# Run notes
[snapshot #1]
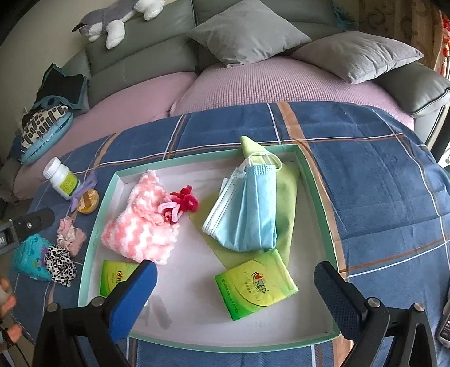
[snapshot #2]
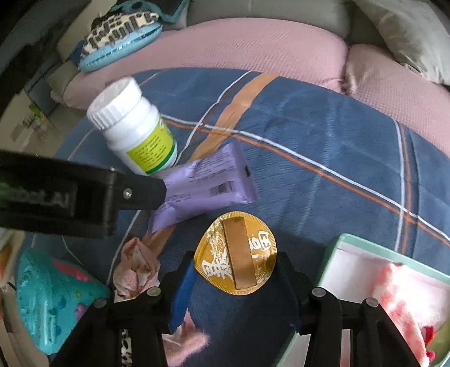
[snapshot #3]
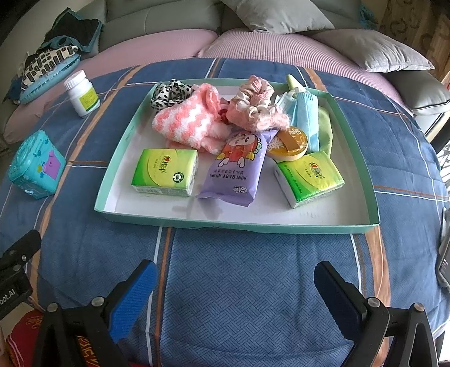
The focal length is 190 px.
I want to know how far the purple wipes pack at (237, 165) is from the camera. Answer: 178 mm.
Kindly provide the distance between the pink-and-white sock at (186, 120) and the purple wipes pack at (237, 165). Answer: 72 mm.
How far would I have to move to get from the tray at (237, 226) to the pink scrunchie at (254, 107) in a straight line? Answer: 126 mm.
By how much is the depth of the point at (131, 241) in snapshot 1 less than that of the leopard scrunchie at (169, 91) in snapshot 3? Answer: 49 mm.
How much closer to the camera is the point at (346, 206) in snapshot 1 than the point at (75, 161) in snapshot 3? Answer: 41 mm.
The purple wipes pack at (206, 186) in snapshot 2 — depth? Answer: 152 mm.
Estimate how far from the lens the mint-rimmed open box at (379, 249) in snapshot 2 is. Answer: 90 mm.
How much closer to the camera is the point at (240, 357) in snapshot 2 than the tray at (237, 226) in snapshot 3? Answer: 62 mm.
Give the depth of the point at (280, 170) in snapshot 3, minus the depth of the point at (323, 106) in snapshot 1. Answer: -169 mm.
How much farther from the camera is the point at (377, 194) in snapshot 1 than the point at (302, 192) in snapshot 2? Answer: 40 mm.
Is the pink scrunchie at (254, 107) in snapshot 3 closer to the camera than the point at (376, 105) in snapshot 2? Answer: Yes.
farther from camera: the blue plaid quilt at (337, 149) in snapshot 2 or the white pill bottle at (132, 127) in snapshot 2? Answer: The blue plaid quilt.
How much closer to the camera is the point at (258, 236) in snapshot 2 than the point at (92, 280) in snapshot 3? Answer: 31 mm.
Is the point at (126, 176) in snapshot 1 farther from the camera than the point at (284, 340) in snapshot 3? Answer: Yes.
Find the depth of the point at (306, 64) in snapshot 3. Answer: 421 mm.
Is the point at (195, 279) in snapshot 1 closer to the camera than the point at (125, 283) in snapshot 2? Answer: No.
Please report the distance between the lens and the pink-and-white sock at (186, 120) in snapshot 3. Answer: 188 mm.
